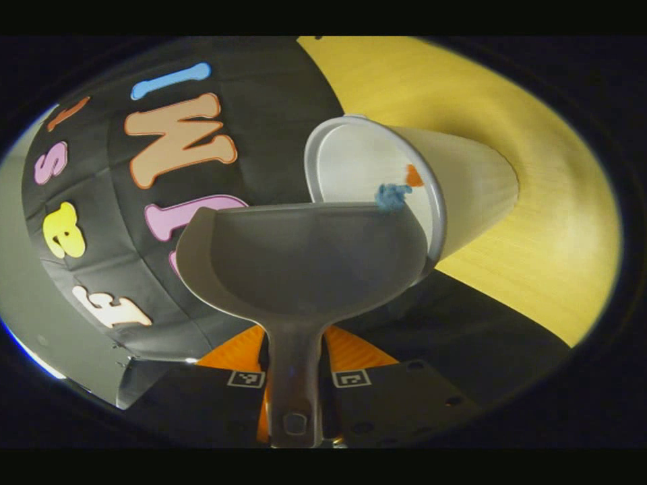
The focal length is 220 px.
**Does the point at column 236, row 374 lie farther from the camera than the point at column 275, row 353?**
no

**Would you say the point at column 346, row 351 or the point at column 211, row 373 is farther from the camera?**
That would be the point at column 346, row 351.

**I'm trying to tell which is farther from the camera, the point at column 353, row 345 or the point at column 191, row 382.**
The point at column 353, row 345 is the more distant one.

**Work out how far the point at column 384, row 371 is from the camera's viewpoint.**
Depth: 2.7 inches.

